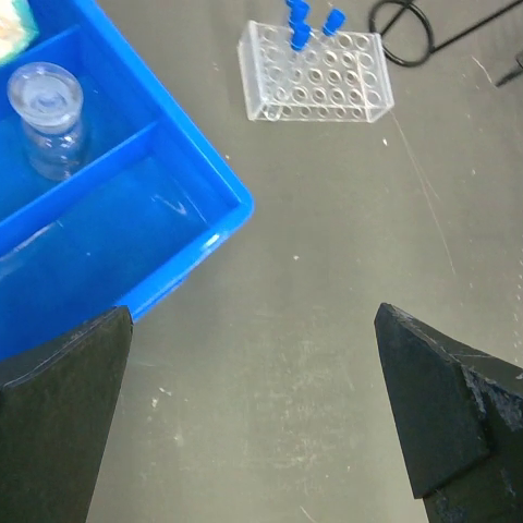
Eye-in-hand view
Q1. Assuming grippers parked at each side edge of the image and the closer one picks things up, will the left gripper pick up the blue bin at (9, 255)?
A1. yes

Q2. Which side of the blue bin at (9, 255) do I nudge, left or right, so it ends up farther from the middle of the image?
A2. right

